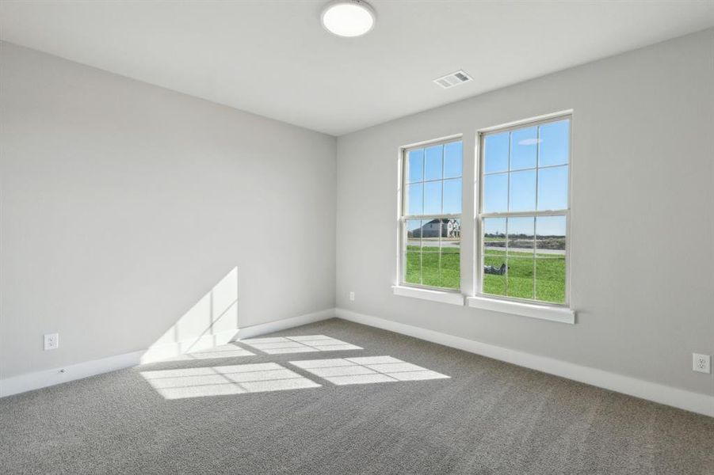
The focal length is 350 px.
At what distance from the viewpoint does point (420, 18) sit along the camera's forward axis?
7.86 feet

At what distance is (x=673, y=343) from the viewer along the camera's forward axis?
262cm

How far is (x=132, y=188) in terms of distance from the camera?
333 cm

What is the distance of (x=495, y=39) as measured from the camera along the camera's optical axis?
263 cm

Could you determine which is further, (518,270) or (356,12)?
(518,270)

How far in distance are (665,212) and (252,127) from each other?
4123 millimetres

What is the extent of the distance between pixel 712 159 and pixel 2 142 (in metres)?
5.23

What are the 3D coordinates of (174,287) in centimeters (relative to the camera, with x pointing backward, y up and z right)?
(-363, -52, -189)

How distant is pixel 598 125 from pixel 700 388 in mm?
2116

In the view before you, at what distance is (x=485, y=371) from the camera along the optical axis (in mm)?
3227

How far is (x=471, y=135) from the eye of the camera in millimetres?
3758

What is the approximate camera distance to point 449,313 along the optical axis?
394 centimetres

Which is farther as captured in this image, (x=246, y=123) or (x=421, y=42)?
(x=246, y=123)

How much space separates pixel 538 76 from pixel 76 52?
4.00 metres

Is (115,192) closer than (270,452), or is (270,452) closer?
(270,452)

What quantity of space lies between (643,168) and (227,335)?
4.30m

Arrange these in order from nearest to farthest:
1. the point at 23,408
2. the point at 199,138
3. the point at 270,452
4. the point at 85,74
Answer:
1. the point at 270,452
2. the point at 23,408
3. the point at 85,74
4. the point at 199,138

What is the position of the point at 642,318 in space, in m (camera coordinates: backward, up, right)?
(-2.75, -0.64, 2.24)

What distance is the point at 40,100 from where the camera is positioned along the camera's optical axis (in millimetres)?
2848

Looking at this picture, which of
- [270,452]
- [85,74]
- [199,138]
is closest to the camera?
[270,452]

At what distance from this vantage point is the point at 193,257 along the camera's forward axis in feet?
12.4

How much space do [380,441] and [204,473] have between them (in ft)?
3.29

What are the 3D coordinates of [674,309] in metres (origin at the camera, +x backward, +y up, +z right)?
(-2.61, -0.54, 2.37)
